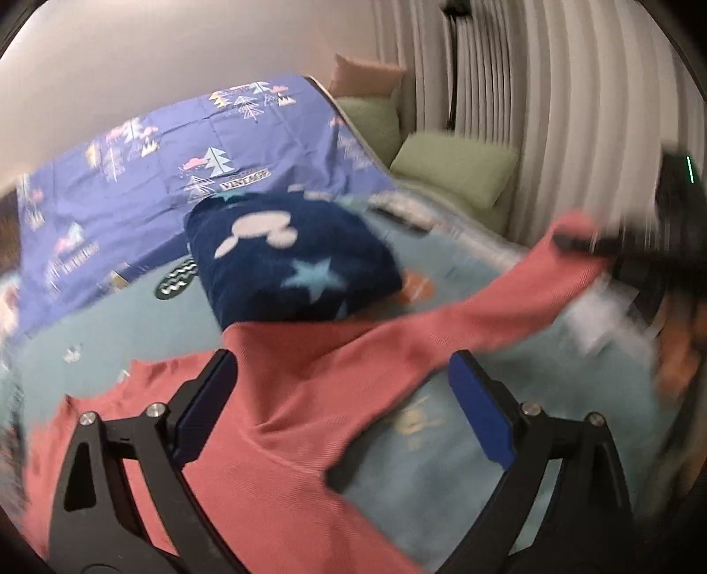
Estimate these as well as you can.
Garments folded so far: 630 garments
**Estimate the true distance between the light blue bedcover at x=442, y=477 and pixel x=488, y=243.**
They're about 62.3 centimetres apart.

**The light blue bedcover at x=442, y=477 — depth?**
16.0 centimetres, roughly.

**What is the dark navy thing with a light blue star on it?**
It looks like a soft pillow or cushion.

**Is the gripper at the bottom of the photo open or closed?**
It is open.

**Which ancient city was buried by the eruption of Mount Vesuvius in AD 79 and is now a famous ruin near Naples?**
Pompeii

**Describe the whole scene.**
A coral-red piece of clothing is spread over a blue-green bed, with one sleeve stretched out to the right. Behind it are a navy cushion, a blue printed fabric with tree designs, and some green cushions. Pale curtains hang in the background, and a blurry dark device is at the right edge.

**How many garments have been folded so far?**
630 garments

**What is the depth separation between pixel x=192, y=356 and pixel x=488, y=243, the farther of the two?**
38.0 centimetres, approximately.

